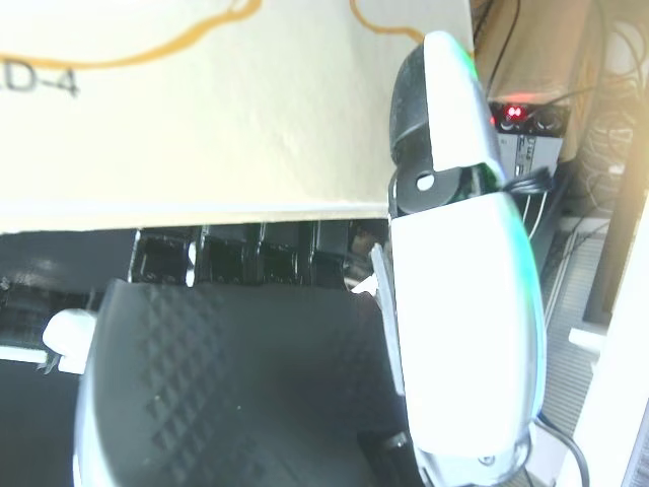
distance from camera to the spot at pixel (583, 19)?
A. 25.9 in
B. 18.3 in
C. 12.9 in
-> B. 18.3 in
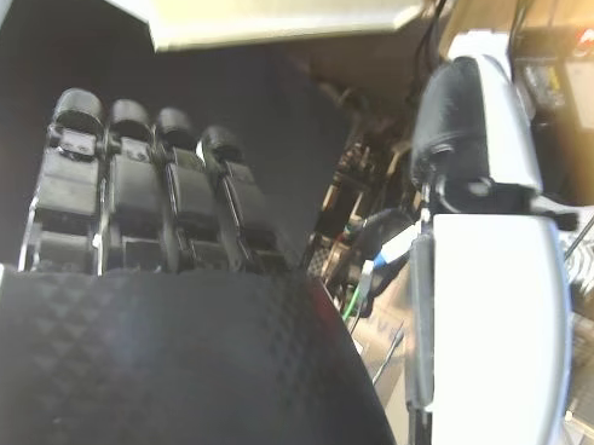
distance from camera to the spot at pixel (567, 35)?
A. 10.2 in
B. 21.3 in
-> B. 21.3 in
